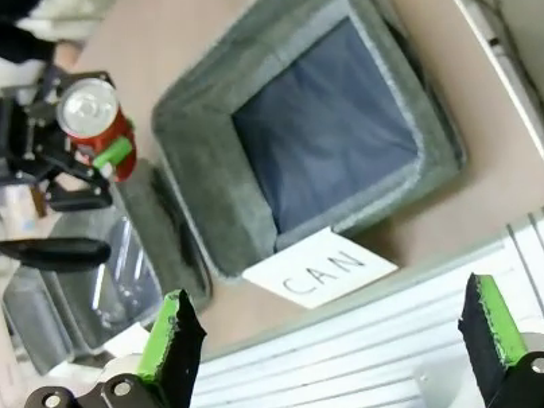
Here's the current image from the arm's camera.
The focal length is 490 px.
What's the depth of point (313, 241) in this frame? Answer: about 0.438 m
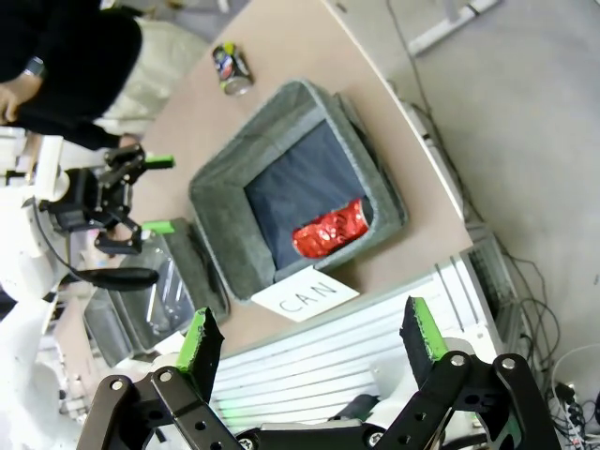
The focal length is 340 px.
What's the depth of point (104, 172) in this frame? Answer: about 0.398 m
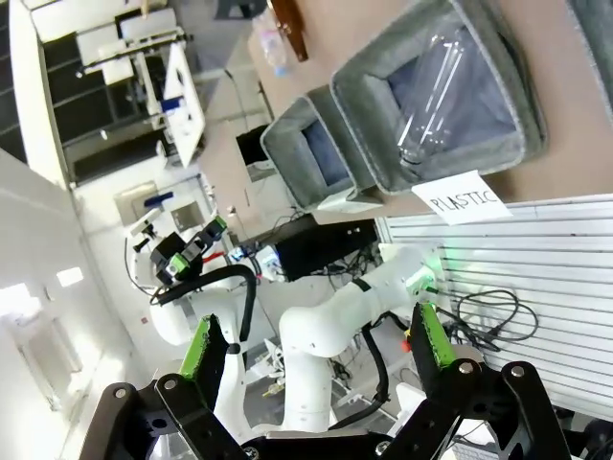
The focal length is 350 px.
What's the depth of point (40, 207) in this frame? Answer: about 3.192 m
